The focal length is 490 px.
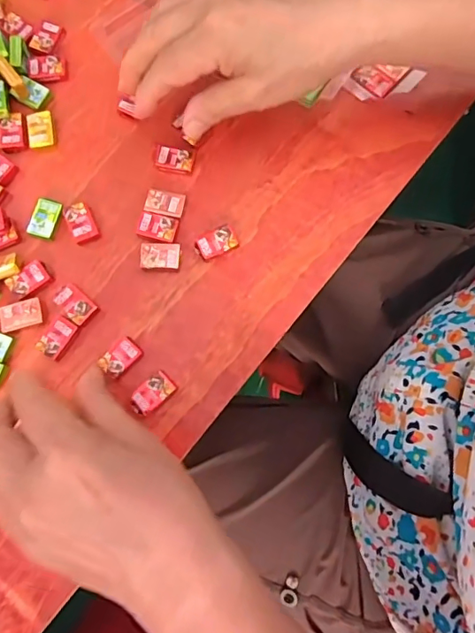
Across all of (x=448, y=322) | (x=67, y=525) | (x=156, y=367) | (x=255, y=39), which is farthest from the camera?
(x=448, y=322)

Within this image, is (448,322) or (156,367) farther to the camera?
(448,322)

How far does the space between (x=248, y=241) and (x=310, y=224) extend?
43 millimetres

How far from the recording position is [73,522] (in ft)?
0.680

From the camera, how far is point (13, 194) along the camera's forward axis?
0.330 metres

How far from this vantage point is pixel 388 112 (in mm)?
339

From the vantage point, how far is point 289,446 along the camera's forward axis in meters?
0.401

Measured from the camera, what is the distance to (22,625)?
0.940 feet

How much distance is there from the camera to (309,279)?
12.59 inches

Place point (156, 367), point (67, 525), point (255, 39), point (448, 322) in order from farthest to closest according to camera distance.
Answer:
1. point (448, 322)
2. point (156, 367)
3. point (255, 39)
4. point (67, 525)

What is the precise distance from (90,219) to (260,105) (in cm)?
13.1

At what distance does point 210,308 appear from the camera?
31.8cm

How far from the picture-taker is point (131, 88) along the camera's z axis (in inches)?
11.95

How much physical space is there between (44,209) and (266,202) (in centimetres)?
14.8

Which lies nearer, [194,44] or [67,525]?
[67,525]

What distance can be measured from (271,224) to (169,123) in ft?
0.328

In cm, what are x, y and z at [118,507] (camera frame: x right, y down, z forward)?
(-5.0, 7.9, 20.9)

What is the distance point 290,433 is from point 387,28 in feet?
0.978

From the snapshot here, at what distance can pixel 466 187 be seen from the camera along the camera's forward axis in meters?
0.949

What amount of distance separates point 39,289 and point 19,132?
0.113m

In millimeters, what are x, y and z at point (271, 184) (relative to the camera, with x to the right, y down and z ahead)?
(23, -91, 333)

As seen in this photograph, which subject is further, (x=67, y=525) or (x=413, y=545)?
(x=413, y=545)

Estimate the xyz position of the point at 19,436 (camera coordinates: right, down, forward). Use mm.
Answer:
(-102, 55, 232)
